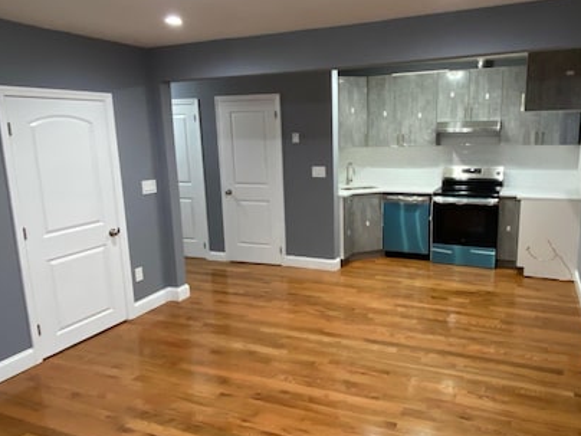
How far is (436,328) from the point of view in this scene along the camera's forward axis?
11.5ft

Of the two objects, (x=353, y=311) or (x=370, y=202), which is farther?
(x=370, y=202)

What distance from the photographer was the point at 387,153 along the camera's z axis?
581cm

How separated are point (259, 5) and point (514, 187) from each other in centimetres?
387

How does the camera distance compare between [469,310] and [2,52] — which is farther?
[469,310]

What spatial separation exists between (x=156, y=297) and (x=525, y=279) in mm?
3798

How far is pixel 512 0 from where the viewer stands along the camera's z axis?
101 inches

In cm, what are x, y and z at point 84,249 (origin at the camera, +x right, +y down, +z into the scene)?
(-163, 25, 377)

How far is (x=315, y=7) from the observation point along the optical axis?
9.11 feet

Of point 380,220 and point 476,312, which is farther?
point 380,220

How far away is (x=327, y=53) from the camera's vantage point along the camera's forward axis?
10.8 ft

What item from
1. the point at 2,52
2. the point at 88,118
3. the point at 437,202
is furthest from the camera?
the point at 437,202

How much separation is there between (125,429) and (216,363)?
779 mm

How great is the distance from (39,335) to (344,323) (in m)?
2.32

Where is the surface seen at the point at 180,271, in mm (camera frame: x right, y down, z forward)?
(-1071, 530, 4556)

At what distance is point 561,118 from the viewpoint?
14.7ft

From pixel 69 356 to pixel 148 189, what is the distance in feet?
5.06

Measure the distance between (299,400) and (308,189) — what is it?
2818 millimetres

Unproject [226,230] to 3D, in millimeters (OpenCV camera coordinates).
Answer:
(-780, 163, 5699)

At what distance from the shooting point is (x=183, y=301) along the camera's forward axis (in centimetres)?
454

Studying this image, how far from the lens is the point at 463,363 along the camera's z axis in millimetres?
2972

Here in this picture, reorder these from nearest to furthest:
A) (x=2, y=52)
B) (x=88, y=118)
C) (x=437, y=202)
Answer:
(x=2, y=52) < (x=88, y=118) < (x=437, y=202)

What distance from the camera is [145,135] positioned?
4231 mm
